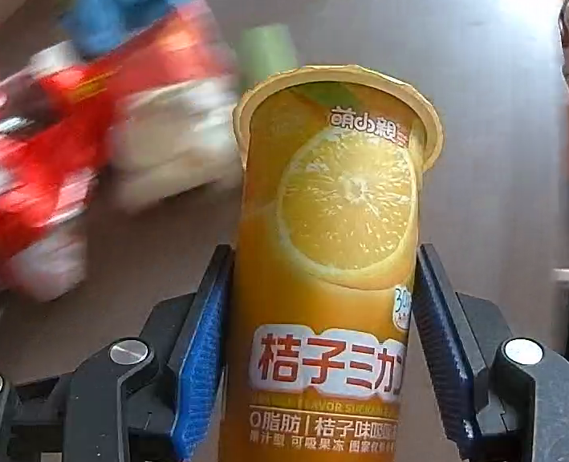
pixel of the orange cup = <331, 271>
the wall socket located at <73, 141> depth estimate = not visible
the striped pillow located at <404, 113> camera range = no striped pillow in view
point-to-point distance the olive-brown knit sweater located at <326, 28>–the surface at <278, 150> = not in the image
